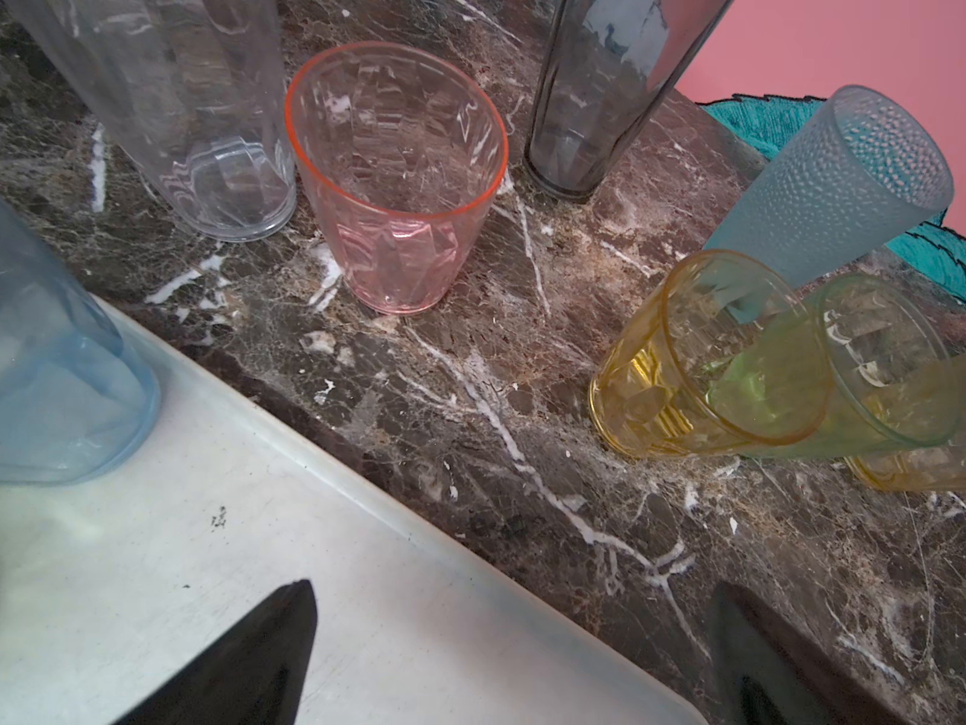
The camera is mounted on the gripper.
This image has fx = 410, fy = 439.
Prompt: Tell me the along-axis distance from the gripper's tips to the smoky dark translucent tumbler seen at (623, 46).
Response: Around 19.2 cm.

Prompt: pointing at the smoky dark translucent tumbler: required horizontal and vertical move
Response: 6.2 cm to the right; 13.4 cm up.

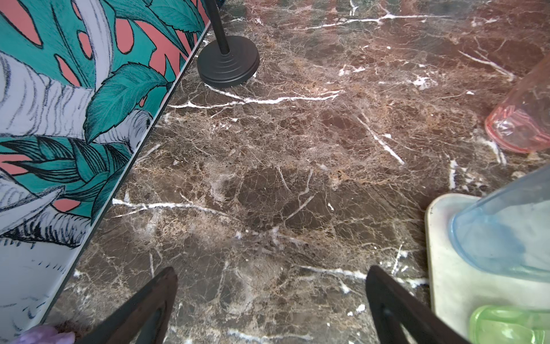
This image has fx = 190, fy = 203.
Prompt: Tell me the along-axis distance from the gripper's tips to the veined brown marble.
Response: Around 16.3 cm.

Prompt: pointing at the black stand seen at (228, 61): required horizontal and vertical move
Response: 6.6 cm to the left; 8.9 cm up.

